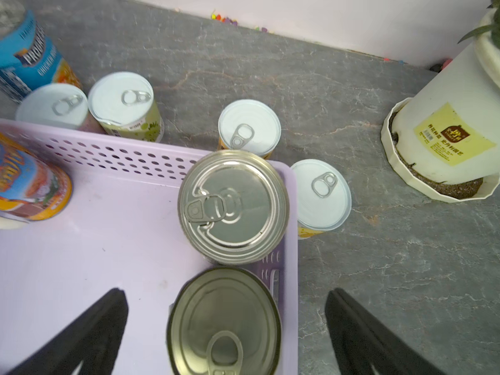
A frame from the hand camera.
**Question:** Which way is the basket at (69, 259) from the fingertips, left or right, and how far?
A) right: 6.9 in
B) left: 6.9 in
**Answer:** B

**Question:** Shift the hand to face the silver can: how much over and up or down?
A) left: 0.0 in, then down: 1.9 in
B) left: 0.0 in, then up: 1.9 in
**Answer:** A

**Question:** Still short of the basket after the jaws advance 1.9 in straight ahead?
A) Yes
B) No
**Answer:** A

